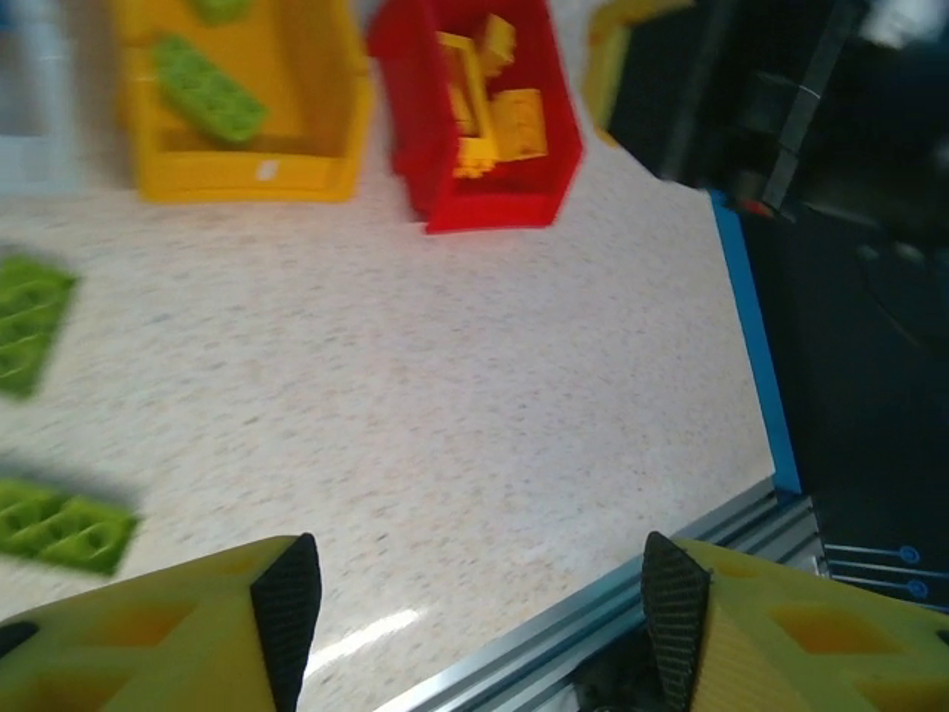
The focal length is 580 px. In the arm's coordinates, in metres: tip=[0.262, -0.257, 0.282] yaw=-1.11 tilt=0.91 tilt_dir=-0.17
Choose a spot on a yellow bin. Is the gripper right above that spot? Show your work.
Yellow bin: at (294, 52)
Spot straight below the gripper: (179, 506)
Error right in the picture ≈ 0.034 m
Error up in the picture ≈ 0.284 m
Picture right, in the arm's axes = (cos(yaw), sin(yaw)) = (cos(-1.11), sin(-1.11)) = (0.445, -0.896)
Picture up, in the arm's axes = (-sin(yaw), cos(yaw)) = (0.896, 0.445)
Move = error right · picture right + error up · picture up = 0.034 · (0.445, -0.896) + 0.284 · (0.896, 0.445) = (0.270, 0.096) m
Target = tip + move = (0.262, -0.257) + (0.270, 0.096) = (0.532, -0.161) m
Length of the move = √(0.270² + 0.096²) = 0.287 m
Lined up (within 0.02 m)? 0.287 ≥ 0.02, so no
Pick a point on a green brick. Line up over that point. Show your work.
Green brick: at (199, 89)
Spot straight below the gripper: (179, 506)
Error right in the picture ≈ -0.019 m (measured parallel to the ground, though from here the point appears right of the landing spot)
Error up in the picture ≈ 0.229 m
Picture right, in the arm's axes = (cos(yaw), sin(yaw)) = (cos(-1.11), sin(-1.11)) = (0.445, -0.896)
Picture up, in the arm's axes = (-sin(yaw), cos(yaw)) = (0.896, 0.445)
Move = error right · picture right + error up · picture up = -0.019 · (0.445, -0.896) + 0.229 · (0.896, 0.445) = (0.197, 0.119) m
Target = tip + move = (0.262, -0.257) + (0.197, 0.119) = (0.459, -0.138) m
Length of the move = √(0.197² + 0.119²) = 0.230 m
Lined up to begin with (within 0.02 m)? 0.230 ≥ 0.02, so no
